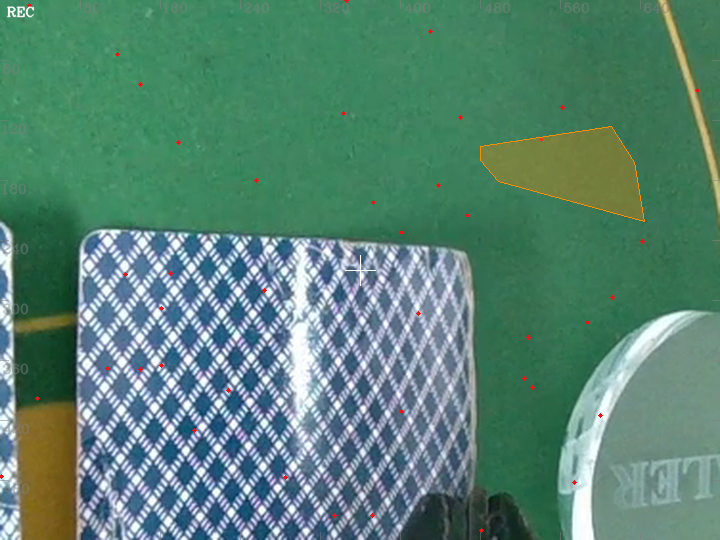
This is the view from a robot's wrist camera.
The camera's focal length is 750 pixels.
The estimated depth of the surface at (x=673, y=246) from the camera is 13.5cm.
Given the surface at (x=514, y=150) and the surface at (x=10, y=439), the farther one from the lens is the surface at (x=514, y=150).
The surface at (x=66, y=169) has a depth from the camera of 10.2cm.
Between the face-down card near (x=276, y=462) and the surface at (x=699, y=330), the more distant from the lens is the surface at (x=699, y=330).
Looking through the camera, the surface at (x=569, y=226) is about 12.7cm away.
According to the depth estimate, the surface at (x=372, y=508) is 10.5cm from the camera.
